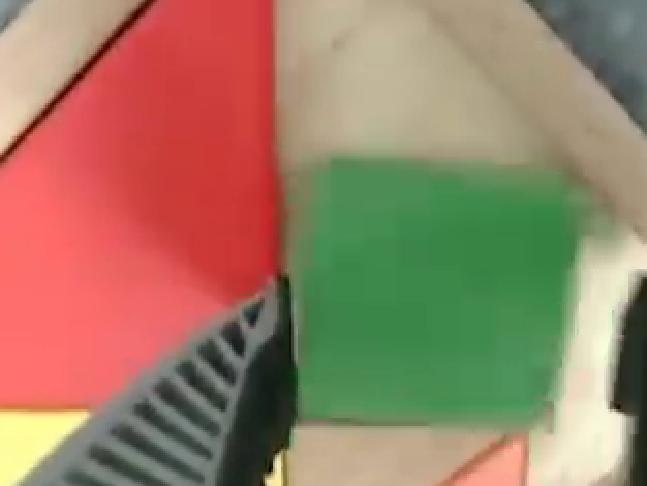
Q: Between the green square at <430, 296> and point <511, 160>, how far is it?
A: 2.1cm
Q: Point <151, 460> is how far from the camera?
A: 9.6cm
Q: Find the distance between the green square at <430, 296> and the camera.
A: 12.5cm
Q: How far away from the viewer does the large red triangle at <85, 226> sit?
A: 12.8cm
